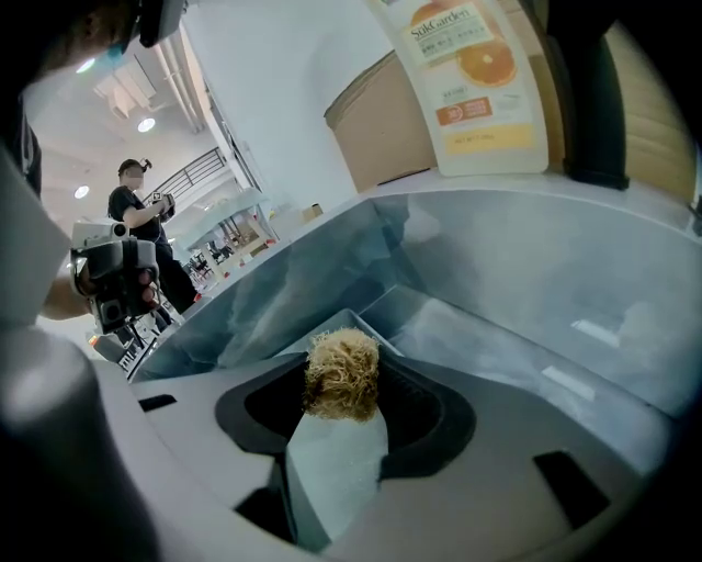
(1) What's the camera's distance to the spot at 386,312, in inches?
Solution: 8.3in or so.
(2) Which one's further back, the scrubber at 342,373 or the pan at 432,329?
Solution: My answer is the pan.
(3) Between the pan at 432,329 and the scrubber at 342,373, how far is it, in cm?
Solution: Roughly 12.9cm in a straight line.
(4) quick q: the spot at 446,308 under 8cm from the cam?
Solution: No
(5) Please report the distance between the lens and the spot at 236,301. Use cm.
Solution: 13.9cm or so.
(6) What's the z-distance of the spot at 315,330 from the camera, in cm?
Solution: About 17.3cm from the camera.
